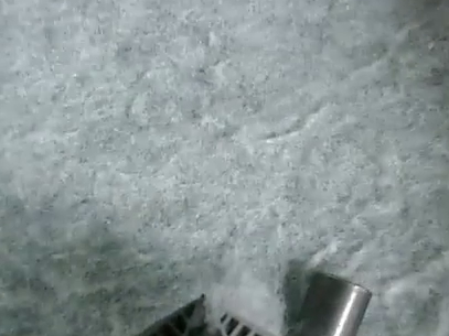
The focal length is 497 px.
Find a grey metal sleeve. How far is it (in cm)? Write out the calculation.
Position in the image: (331, 324)
Edges: (299, 312), (357, 334)
Span in pixels = sqrt((357 - 299)^2 + (334 - 312)^2) = 62 px
Actual span: about 1.7 cm
Distance = focal length * actual span / span in pixels = 497 * 1.7 / 62 = 13.6 cm
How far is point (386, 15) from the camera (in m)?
0.17
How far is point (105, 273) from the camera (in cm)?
15.9
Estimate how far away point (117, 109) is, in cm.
16.5
